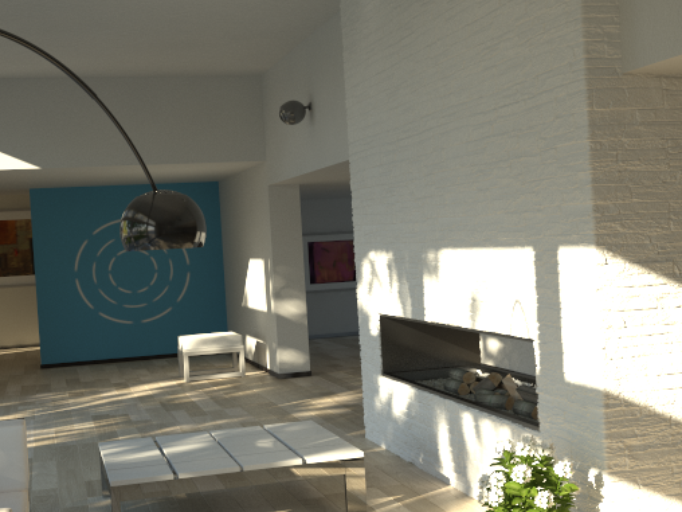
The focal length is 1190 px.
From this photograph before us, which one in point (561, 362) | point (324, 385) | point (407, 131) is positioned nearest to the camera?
point (561, 362)

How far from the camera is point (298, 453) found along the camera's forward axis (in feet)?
19.9

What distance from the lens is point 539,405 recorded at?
516 cm

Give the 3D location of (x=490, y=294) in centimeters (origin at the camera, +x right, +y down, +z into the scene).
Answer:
(72, 19, 568)

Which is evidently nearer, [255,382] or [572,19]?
[572,19]

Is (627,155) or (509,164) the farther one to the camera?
(509,164)

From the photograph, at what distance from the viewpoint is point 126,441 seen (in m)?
6.81

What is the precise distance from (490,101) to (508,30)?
38 centimetres

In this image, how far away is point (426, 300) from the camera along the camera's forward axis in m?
6.66

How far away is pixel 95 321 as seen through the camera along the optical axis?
15055 millimetres

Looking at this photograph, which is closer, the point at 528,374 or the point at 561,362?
the point at 561,362

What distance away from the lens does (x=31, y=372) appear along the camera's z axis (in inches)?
570

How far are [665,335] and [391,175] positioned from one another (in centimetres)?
285

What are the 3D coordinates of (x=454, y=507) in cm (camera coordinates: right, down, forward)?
(57, 126, 592)

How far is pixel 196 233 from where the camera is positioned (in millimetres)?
3983

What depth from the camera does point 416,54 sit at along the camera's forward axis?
6570 mm

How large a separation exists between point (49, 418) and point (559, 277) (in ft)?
21.4

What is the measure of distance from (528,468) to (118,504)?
2185mm

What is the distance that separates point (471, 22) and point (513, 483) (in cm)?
234

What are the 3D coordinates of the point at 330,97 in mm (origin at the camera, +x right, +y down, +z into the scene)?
(-72, -1223, 9255)

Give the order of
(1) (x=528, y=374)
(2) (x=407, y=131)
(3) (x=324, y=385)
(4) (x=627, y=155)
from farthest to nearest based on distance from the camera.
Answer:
(3) (x=324, y=385)
(1) (x=528, y=374)
(2) (x=407, y=131)
(4) (x=627, y=155)

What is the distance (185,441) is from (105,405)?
14.7ft

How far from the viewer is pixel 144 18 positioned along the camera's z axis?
29.0 feet
